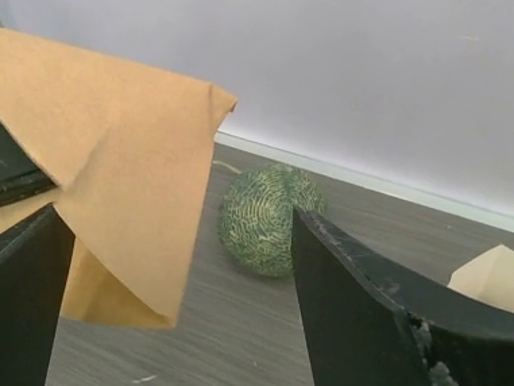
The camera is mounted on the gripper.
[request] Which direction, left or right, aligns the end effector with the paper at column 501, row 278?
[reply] right
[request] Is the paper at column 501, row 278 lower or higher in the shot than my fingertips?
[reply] lower
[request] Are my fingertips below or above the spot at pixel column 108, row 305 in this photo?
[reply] above
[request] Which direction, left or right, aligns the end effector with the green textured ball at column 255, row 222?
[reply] right
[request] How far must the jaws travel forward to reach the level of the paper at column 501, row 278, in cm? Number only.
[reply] 12.5
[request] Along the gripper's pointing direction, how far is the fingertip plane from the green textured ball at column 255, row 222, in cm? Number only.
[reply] 20.4
